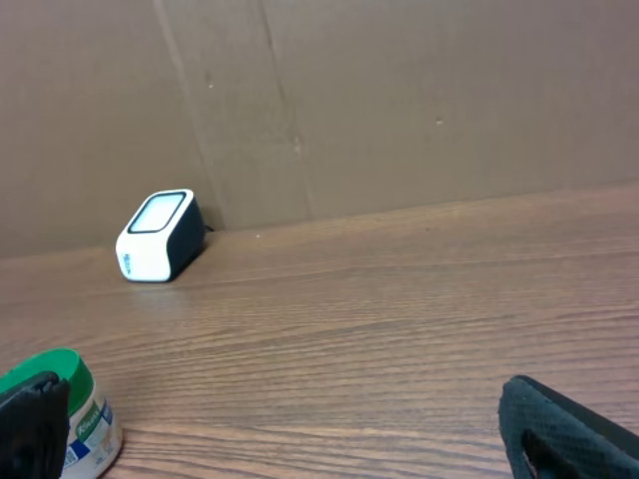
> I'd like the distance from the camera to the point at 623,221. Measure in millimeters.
477 millimeters
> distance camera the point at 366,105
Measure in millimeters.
569 millimeters
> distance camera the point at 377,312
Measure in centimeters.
42.2 centimeters
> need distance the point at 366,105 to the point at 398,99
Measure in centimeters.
4.1 centimeters
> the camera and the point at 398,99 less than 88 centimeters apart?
Yes
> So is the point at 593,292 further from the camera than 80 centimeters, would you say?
No
